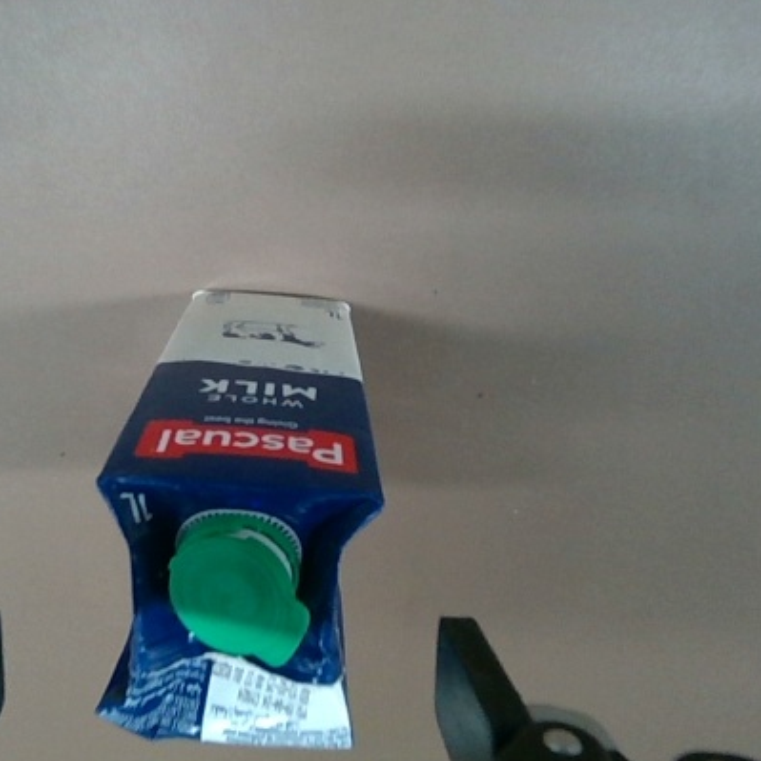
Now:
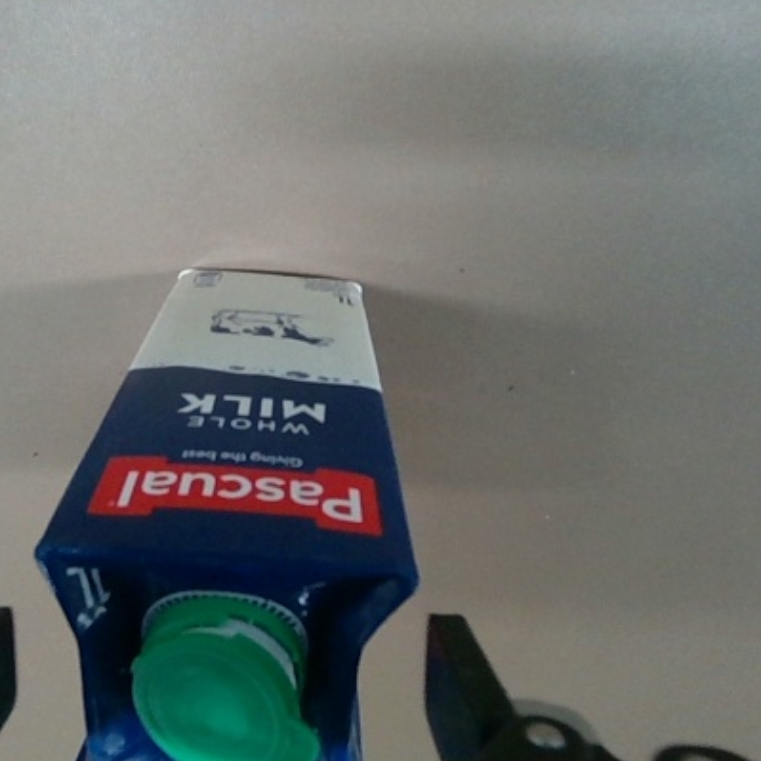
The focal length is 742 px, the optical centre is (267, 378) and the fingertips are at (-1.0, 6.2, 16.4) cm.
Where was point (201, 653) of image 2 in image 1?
[222, 551]
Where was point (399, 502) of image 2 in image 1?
[372, 452]
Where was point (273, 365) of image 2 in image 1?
[274, 360]
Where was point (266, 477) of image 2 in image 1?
[269, 434]
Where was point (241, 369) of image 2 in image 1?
[248, 362]
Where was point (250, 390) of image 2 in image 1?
[256, 377]
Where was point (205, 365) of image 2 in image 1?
[219, 360]
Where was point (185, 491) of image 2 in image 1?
[208, 442]
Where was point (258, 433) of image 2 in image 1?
[263, 406]
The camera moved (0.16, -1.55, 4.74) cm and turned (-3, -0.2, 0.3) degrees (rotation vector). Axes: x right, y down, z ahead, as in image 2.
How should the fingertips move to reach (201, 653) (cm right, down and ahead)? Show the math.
Same point in image 1: (222, 551)
Lens distortion: small
Corrected for the turn = (222, 551) rotated by (3, 0.2, -0.3) degrees = (226, 511)
Shift in y = 511 - 653 = -142 px
Pixels from centre = 511 - 378 = 133 px
Depth = (focal length * move down - pixels from centre * move ahead) / shift = (742 * (-1.55) - 133 * 4.74) / (-142) = (-1150.1 - 630.42) / (-142) = -1780.52 / (-142) = 12.5 cm
Right of the camera = (x - centre x) * depth / focal length = (201 - 267) * 12.5 / 742 = -1.1 cm
Down from the camera = (y - centre y) * depth / focal length = (653 - 378) * 12.5 / 742 = 4.6 cm
From the fingertips = (right, down, depth) - fingertips = (-1.1, 4.6, 12.5) - (-1.0, 6.2, 16.4) = (-0.1, -1.6, -3.9) cm
Between the fingers? no
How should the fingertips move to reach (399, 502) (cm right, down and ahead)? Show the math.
Same point in image 1: (372, 452)
Lens distortion: small
Corrected for the turn = (372, 452) rotated by (3, 0.2, -0.3) degrees = (375, 412)
Shift in y = 412 - 502 = -90 px
Pixels from centre = 412 - 378 = 34 px
Depth = (focal length * move down - pixels from centre * move ahead) / shift = (742 * (-1.55) - 34 * 4.74) / (-90) = (-1150.1 - 161.16) / (-90) = -1311.26 / (-90) = 14.6 cm
Right of the camera = (x - centre x) * depth / focal length = (399 - 267) * 14.6 / 742 = 2.6 cm
Down from the camera = (y - centre y) * depth / focal length = (502 - 378) * 14.6 / 742 = 2.4 cm
From the fingertips = (right, down, depth) - fingertips = (2.6, 2.4, 14.6) - (-1.0, 6.2, 16.4) = (3.6, -3.8, -1.8) cm
Between the fingers? no
